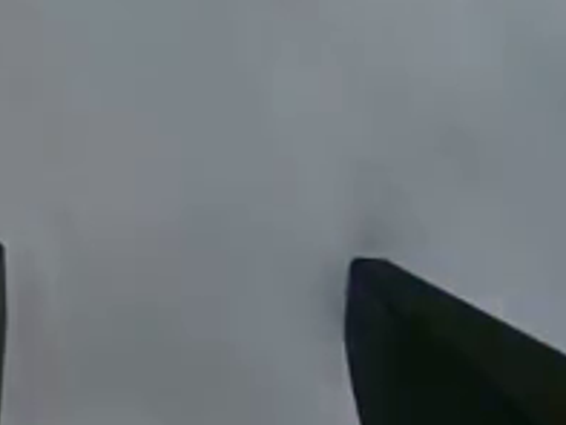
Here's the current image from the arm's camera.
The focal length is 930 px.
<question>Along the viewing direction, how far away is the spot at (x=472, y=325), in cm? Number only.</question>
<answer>9.2</answer>
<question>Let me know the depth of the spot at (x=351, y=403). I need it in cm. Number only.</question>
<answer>17.1</answer>
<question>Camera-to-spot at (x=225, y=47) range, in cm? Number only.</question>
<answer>15.2</answer>
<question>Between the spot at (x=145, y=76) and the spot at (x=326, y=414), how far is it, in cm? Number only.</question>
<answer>6.7</answer>
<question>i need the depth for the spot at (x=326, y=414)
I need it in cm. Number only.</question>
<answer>17.0</answer>
